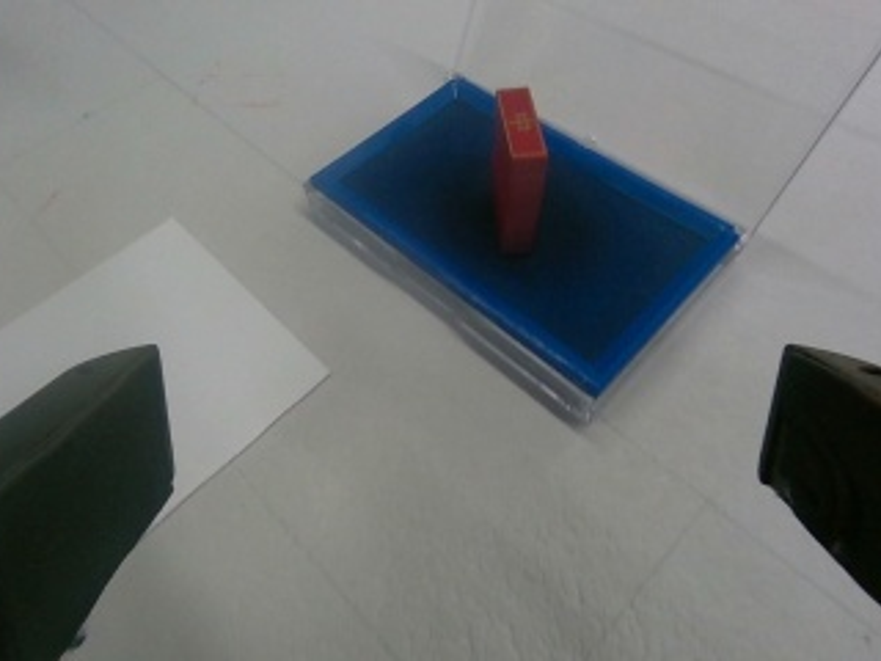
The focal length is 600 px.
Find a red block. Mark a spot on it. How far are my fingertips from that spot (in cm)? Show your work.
Where the fingertips would meet: at (456, 375), depth ≈ 11.2 cm
Red block: at (521, 152), depth ≈ 16.9 cm
Forward = object depth - fingertip depth = 16.9 - 11.2 = 5.7 cm
Right of the fingertips ≈ 2.3 cm
Down from the fingertips ≈ -5.9 cm
Total distance = sqrt(forward^2 + right^2 + down^2) = sqrt(5.7^2 + 2.3^2 + (-5.9)^2) = 8.5 cm
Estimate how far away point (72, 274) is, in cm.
23.3
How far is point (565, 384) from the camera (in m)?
0.180
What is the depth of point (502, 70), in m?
0.282
